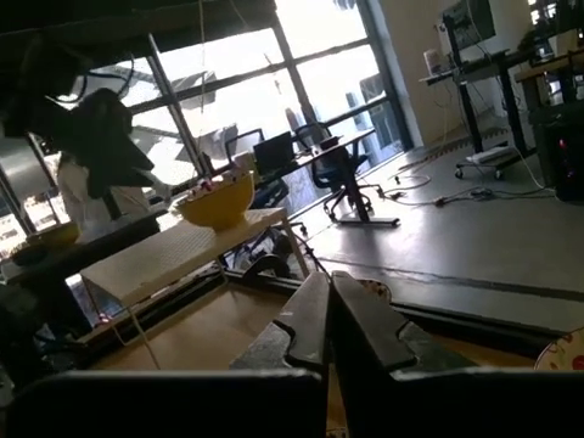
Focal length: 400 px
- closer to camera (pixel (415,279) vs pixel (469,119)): pixel (415,279)
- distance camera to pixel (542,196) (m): 2.73
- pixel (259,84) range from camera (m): 4.14
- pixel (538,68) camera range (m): 2.60
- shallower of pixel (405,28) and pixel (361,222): pixel (361,222)
